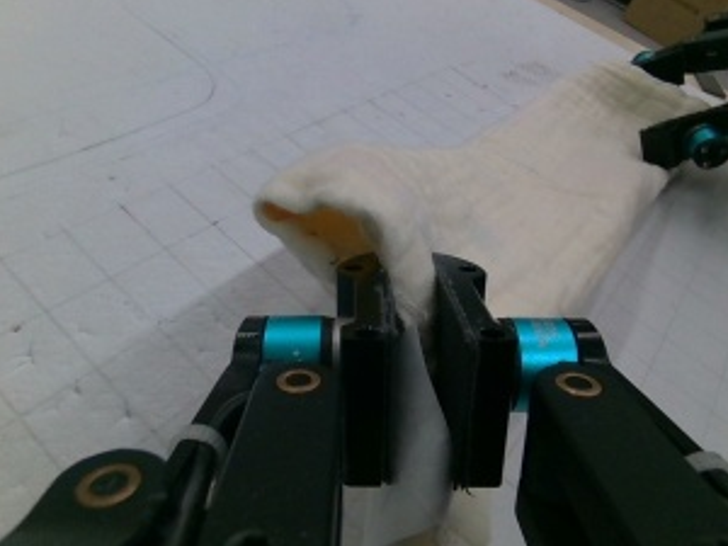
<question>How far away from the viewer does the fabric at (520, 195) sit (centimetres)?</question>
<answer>22.2 centimetres</answer>
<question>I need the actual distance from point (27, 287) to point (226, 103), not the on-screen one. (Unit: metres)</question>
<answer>0.120 metres</answer>
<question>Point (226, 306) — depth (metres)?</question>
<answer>0.160 metres</answer>
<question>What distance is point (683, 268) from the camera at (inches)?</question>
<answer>9.4 inches</answer>
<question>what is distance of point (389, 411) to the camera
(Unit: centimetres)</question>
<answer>8.4 centimetres</answer>
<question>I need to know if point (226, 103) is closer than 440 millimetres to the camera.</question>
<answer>yes</answer>
